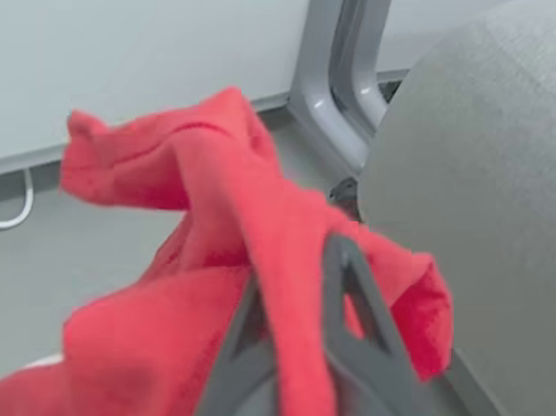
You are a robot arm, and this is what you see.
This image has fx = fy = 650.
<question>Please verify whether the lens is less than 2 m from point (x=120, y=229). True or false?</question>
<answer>True</answer>
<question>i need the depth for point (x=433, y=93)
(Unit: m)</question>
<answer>Its depth is about 0.519 m.</answer>
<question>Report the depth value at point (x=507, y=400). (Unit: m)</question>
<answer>Around 0.490 m.</answer>
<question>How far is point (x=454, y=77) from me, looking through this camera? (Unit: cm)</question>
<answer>About 50.0 cm from the camera.</answer>
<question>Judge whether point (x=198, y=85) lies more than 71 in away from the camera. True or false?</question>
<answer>False</answer>
